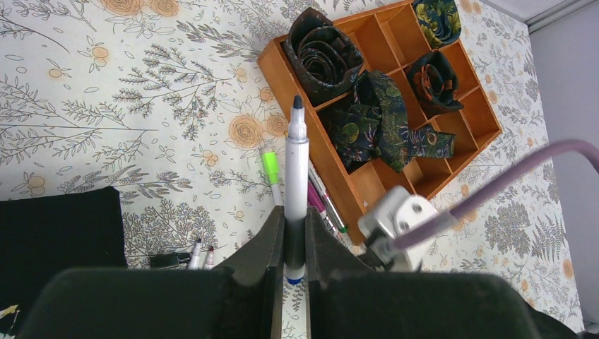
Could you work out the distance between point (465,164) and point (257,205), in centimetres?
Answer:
31.6
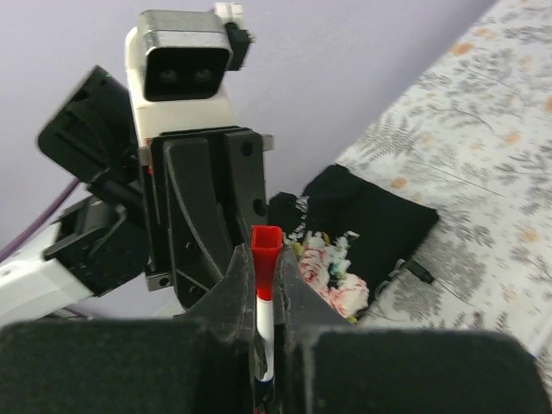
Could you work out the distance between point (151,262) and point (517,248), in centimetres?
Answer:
36.0
